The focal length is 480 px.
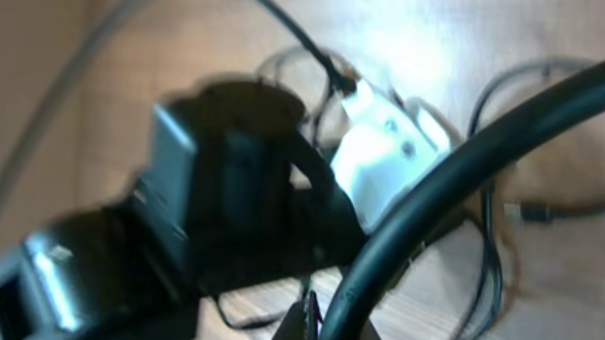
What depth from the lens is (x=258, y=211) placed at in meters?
0.239

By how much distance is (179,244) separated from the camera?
0.226 meters

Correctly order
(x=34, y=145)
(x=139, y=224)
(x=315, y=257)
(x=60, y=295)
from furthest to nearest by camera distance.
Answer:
(x=34, y=145) → (x=315, y=257) → (x=139, y=224) → (x=60, y=295)

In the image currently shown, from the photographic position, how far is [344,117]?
0.444 meters

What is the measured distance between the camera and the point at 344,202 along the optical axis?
286 millimetres

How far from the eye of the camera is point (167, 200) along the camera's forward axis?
0.224m

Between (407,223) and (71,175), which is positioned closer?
(407,223)

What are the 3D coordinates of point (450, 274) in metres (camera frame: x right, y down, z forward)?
(0.118, 0.083, 0.373)

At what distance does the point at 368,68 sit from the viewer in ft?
1.392

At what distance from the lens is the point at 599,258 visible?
0.977 ft

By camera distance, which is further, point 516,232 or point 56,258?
point 516,232

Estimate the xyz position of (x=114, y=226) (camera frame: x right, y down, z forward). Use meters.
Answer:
(-0.093, 0.028, 0.244)

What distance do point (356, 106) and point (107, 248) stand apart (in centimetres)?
25.1

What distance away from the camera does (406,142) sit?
25.9 cm

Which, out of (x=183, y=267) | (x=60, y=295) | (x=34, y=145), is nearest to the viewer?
(x=60, y=295)

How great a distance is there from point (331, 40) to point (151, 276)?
11.89 inches

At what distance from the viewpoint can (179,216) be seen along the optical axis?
0.715 ft

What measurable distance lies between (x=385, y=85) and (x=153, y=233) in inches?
9.73

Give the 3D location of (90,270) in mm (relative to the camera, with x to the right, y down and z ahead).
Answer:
(-94, 44, 217)

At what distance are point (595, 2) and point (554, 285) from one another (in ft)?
0.626

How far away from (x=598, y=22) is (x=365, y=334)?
30.8 centimetres

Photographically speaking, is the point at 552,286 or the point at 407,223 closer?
the point at 407,223

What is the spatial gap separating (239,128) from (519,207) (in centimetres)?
22.4
